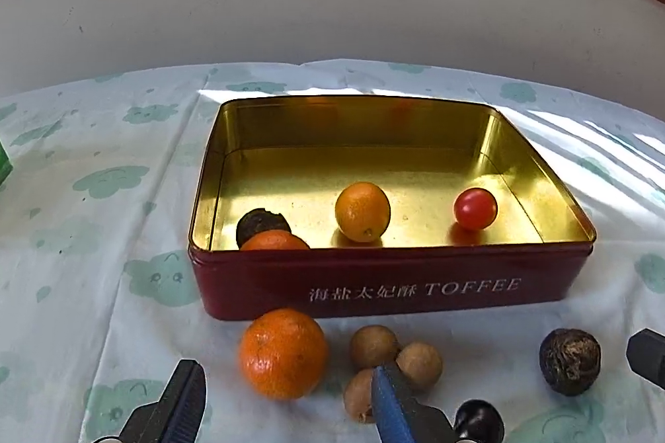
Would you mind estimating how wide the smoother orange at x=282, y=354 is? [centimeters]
Measured across, the smoother orange at x=282, y=354 comes to 4.0 centimeters.
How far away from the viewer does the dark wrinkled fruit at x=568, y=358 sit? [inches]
The z-distance from the camera to the dark wrinkled fruit at x=568, y=358 is 6.7 inches.
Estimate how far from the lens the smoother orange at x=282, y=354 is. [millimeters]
From where the picture was taken, the smoother orange at x=282, y=354 is about 169 millimeters away.
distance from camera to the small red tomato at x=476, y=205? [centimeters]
From where the picture was taken, the small red tomato at x=476, y=205 is about 25.1 centimeters away.
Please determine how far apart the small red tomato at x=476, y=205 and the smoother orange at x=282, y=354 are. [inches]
The straight-line distance between the small red tomato at x=476, y=205 and the smoother orange at x=282, y=354 is 6.8 inches.
